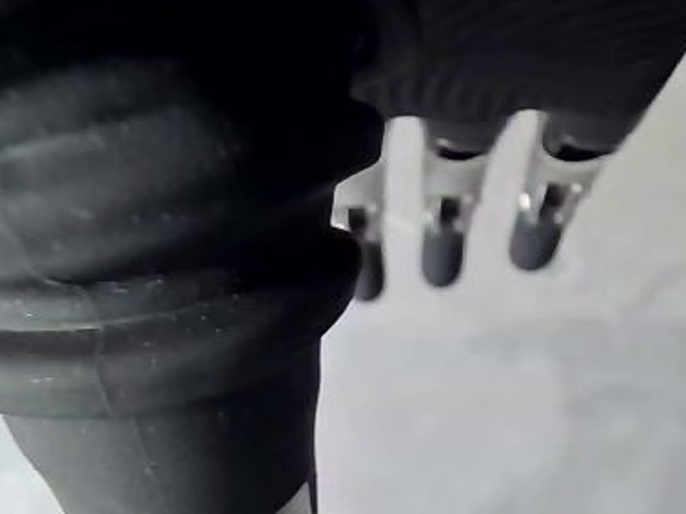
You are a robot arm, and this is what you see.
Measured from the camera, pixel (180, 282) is 6cm away.
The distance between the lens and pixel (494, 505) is 31cm.
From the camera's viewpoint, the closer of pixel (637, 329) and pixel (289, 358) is pixel (289, 358).
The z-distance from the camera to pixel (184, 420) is 6cm.
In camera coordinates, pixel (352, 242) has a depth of 7cm.
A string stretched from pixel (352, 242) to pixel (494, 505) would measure 30cm.
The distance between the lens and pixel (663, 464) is 35cm.
